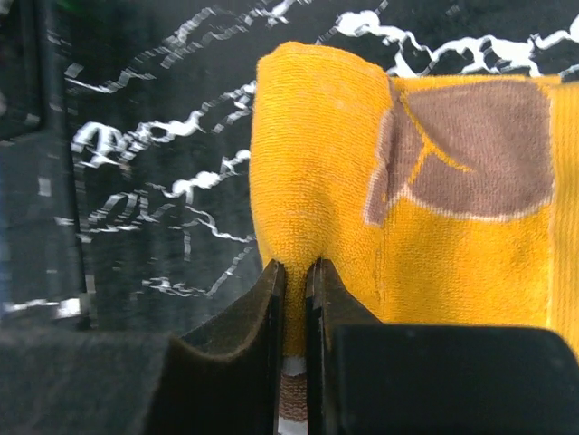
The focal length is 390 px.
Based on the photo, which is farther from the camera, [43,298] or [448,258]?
[43,298]

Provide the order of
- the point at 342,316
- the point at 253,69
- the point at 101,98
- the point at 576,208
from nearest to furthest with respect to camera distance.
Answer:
the point at 342,316
the point at 576,208
the point at 253,69
the point at 101,98

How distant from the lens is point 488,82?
147 millimetres

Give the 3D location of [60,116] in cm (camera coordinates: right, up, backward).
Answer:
(-14.5, 6.4, -26.1)

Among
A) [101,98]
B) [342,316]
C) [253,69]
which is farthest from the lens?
[101,98]

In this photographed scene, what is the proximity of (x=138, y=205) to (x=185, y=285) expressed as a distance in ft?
0.182

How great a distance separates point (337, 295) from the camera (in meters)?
0.101

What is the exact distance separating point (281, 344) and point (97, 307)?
6.95 inches

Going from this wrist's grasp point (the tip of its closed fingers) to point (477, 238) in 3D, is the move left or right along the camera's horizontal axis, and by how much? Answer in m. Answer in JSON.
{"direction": "right", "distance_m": 0.069}

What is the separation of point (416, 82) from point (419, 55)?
17mm

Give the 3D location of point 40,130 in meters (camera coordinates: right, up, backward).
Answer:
(-0.161, 0.057, -0.268)

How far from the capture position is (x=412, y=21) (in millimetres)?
178

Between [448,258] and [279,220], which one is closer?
[279,220]

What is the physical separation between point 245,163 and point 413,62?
96 mm

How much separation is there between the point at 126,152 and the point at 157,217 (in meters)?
0.045

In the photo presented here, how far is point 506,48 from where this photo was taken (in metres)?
0.162

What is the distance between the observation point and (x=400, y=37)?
0.180m

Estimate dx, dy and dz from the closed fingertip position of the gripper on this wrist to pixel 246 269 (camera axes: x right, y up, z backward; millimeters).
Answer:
(-26, -8, -57)

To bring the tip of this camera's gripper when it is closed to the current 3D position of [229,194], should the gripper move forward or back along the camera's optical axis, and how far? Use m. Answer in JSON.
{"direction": "forward", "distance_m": 0.062}

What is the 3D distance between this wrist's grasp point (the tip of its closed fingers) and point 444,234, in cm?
5.9

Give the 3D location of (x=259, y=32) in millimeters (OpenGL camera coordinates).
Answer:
(-15, 97, -208)

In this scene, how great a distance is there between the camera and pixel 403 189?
0.521 ft

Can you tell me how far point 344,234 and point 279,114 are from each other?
1.89 inches

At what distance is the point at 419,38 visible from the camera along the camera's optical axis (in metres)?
0.177

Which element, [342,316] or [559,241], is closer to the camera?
[342,316]

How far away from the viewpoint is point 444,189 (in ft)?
0.503

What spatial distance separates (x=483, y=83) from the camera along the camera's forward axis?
0.487 ft
